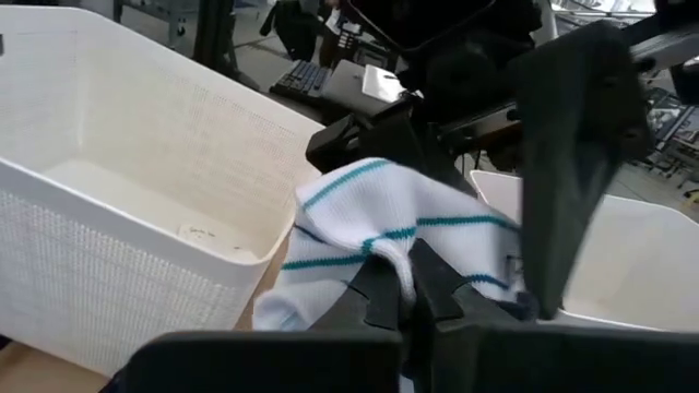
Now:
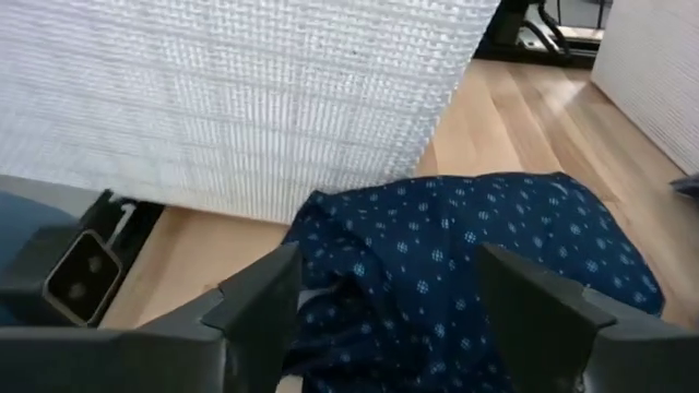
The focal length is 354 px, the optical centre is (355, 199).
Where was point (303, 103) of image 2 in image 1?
[125, 312]
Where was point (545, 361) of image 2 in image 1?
on the gripper
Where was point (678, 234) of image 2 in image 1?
out of view
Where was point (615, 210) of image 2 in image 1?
out of view
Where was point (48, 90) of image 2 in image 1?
out of view
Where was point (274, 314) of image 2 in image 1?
on the gripper
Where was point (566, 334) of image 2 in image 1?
on the gripper
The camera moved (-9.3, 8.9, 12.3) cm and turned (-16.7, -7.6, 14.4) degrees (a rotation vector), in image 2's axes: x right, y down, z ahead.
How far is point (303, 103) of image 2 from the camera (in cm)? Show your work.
In image 1: (125, 312)
Lens distortion: small
With the camera's turn undone = (125, 312) rotated by (16.7, 7.6, -14.4) degrees = (216, 243)
Shift in y = 243 - 103 = 140 px
Pixels from centre = 243 - 199 = 44 px
Depth = (focal length * move down - pixels from centre * move ahead) / shift = (354 * 8.9 - 44 * 12.3) / 140 = (3150.6 - 541.2) / 140 = 2609.4 / 140 = 18.6 cm
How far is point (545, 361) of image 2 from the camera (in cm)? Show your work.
In image 1: it moves with the camera, so can't triangulate
Depth: about 7.3 cm
